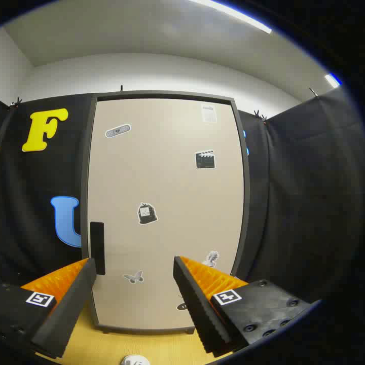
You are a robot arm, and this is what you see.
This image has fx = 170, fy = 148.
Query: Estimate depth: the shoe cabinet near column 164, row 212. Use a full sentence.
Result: In camera coordinates, the shoe cabinet near column 164, row 212 has a depth of 33.4 centimeters.
